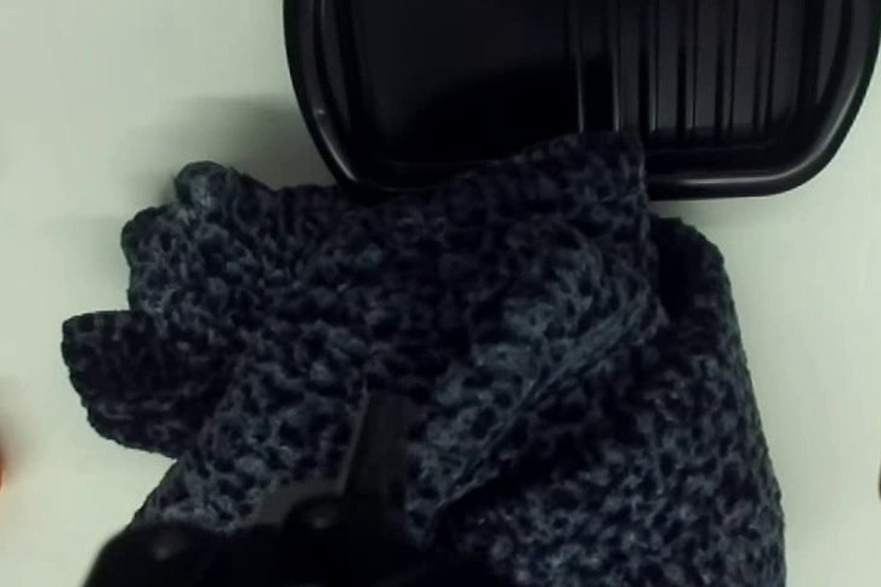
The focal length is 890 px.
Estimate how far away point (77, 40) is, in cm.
44.2
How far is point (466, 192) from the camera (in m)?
0.345
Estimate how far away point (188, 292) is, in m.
0.415
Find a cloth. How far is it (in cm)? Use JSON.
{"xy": [580, 462], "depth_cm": 31.9}
